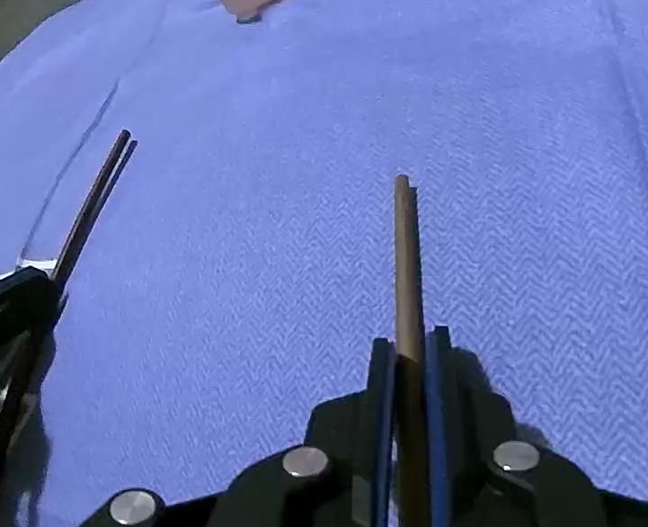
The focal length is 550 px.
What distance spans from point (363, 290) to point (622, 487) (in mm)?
83

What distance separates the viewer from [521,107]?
15.5cm

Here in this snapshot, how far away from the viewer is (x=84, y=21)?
0.454 metres

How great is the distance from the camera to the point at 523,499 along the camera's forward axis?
2.68 inches

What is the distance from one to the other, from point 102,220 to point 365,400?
6.99 inches

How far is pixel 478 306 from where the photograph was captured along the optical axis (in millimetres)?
130

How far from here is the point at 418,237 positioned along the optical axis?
0.148 metres

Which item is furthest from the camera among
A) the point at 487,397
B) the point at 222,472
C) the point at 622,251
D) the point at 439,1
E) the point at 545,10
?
the point at 439,1

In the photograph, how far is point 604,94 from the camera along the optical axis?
0.142m

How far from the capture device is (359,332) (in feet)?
0.469

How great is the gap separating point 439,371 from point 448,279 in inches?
1.62

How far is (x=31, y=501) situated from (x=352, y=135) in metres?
0.178

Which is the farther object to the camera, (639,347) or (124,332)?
(124,332)

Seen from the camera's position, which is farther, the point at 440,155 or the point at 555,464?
the point at 440,155

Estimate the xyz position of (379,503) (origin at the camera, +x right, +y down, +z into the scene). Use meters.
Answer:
(0.007, 0.034, 0.073)

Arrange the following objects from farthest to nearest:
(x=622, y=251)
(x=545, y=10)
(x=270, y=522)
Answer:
(x=545, y=10) → (x=622, y=251) → (x=270, y=522)

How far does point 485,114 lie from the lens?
0.160m

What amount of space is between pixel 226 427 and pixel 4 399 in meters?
0.120

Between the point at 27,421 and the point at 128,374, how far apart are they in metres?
0.062

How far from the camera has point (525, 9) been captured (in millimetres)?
178

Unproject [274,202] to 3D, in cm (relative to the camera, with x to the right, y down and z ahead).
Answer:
(-1.7, -2.0, 18.4)

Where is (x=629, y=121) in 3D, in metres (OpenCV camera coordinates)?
(0.084, -0.039, 0.133)
